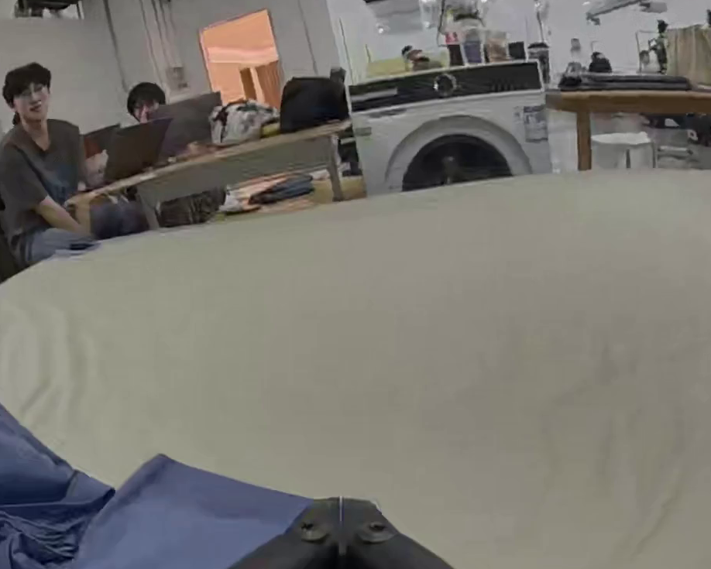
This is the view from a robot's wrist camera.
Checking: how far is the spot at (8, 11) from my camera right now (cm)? Depth: 387.7 centimetres.
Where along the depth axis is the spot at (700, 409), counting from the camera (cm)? The camera is 24.7 centimetres from the spot at (700, 409).
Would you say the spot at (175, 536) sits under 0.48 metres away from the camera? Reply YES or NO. YES
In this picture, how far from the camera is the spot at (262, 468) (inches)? About 11.4 inches from the camera.
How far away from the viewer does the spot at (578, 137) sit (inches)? I'd say 48.4 inches.
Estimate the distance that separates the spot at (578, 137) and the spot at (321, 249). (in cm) I get 99.2 centimetres.
